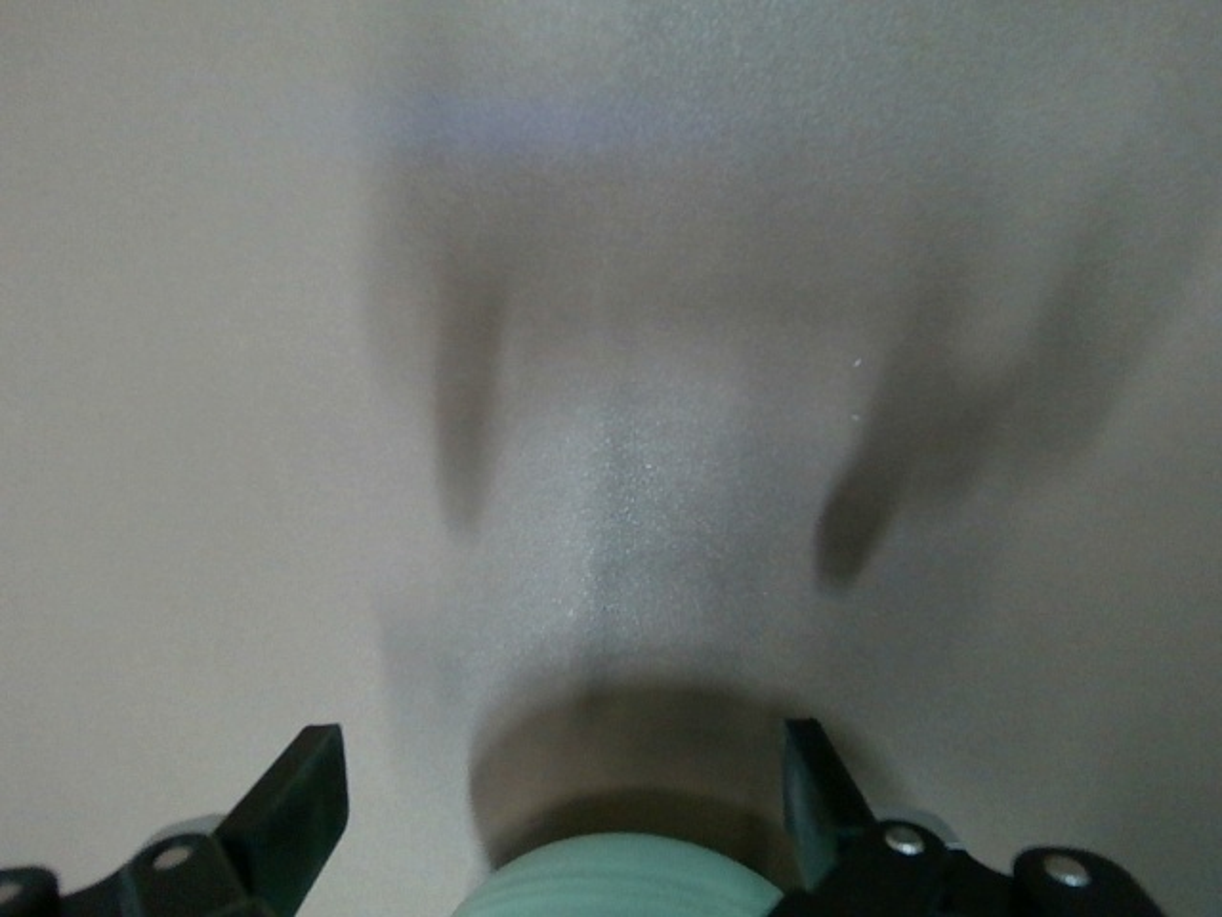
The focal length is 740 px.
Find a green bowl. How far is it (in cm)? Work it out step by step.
Position in the image: (600, 874)
Opposite edges: (493, 874), (758, 874)
Size in the image = 758 − 493 = 265 px
True size ≈ 7.1 cm
Depth = focal length × true size ÷ size in the image = 740 × 7.1 ÷ 265 = 19.8 cm
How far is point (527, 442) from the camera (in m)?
0.170
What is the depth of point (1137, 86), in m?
0.123
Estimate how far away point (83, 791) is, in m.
0.250
